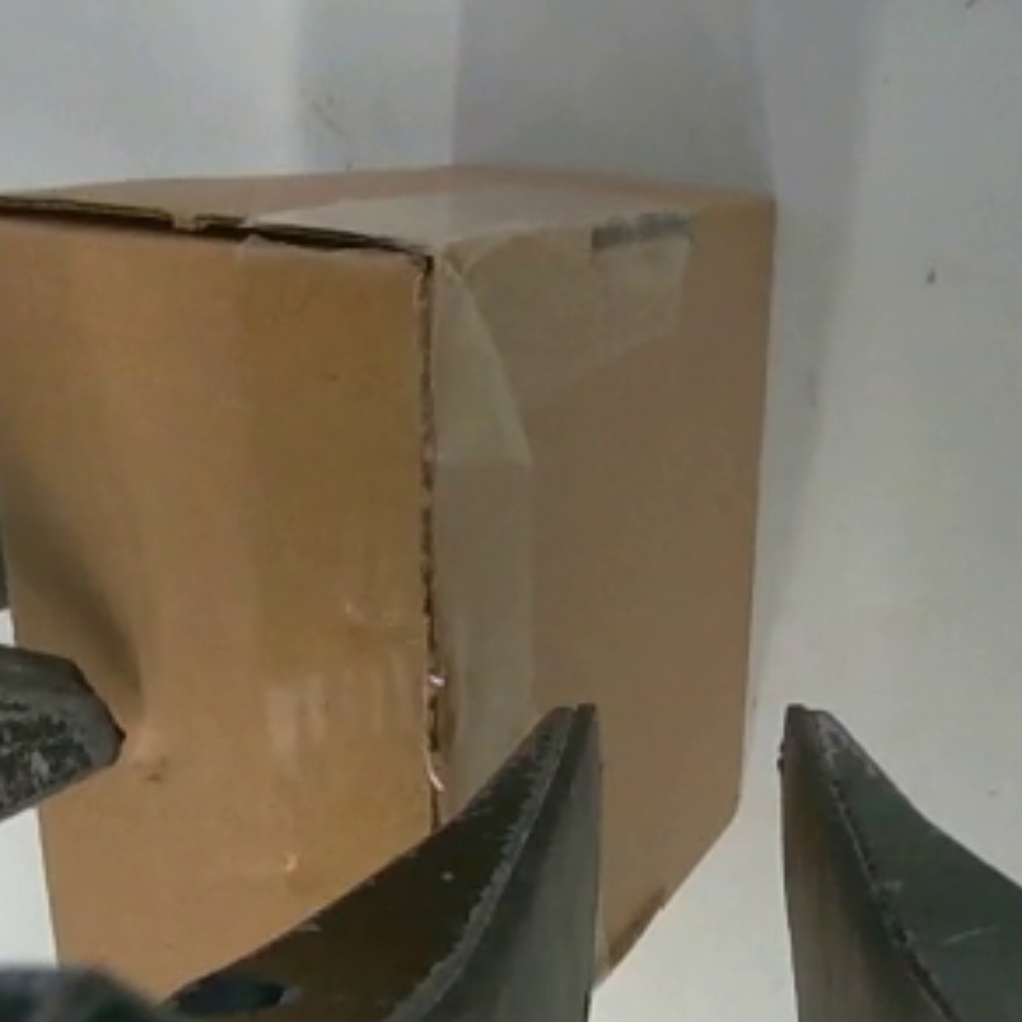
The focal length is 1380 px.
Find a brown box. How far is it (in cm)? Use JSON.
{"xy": [379, 456], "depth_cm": 13.7}
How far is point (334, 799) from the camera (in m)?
0.15
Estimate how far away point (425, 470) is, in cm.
13.5
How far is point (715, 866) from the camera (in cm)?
25.9
